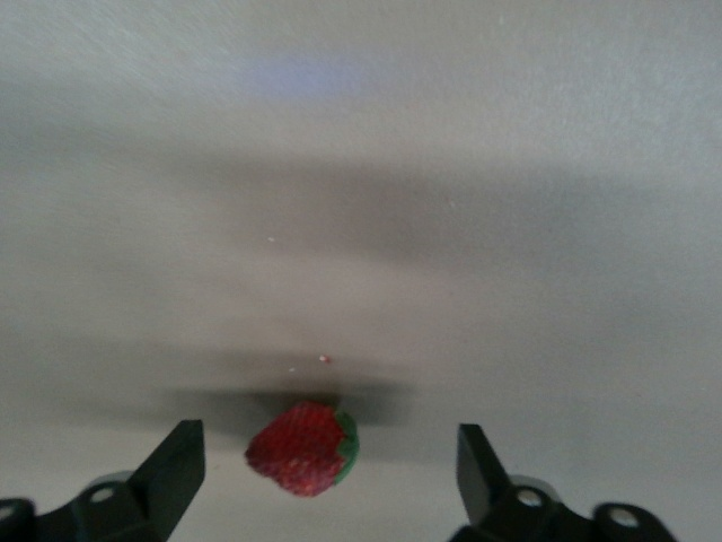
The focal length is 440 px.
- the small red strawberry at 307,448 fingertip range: 1.9 cm
